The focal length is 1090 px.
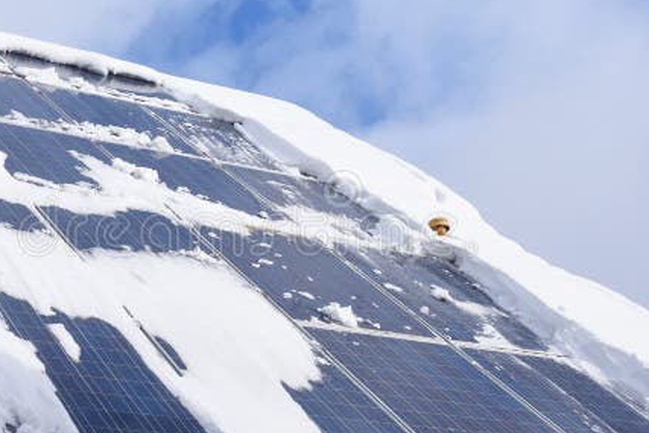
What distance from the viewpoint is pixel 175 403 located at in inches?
207

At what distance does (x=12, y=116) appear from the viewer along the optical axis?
8.90 metres

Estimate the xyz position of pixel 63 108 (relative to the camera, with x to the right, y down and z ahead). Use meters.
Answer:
(-2.39, -0.99, 9.85)

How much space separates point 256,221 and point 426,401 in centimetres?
261

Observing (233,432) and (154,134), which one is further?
(154,134)

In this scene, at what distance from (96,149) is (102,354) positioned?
3673 millimetres

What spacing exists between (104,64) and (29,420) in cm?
828

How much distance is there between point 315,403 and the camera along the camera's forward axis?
5882 millimetres

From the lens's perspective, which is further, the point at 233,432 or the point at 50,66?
the point at 50,66

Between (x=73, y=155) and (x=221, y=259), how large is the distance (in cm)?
170

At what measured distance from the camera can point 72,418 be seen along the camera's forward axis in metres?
4.75

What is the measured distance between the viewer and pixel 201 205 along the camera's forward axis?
8.42m

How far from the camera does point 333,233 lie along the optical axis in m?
9.22

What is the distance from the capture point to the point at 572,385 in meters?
7.93

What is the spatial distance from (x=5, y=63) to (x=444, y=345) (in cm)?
589

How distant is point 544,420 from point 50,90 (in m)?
5.86

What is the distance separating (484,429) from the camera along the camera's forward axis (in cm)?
647

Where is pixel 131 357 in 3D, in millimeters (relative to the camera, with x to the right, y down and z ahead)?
(-983, 720, 5521)

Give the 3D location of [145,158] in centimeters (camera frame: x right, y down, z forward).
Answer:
(-151, -49, 910)

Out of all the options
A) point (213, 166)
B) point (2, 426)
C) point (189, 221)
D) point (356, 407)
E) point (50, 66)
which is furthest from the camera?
point (50, 66)

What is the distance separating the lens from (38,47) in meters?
12.1

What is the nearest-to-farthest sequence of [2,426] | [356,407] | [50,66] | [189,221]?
1. [2,426]
2. [356,407]
3. [189,221]
4. [50,66]

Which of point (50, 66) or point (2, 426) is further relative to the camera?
point (50, 66)
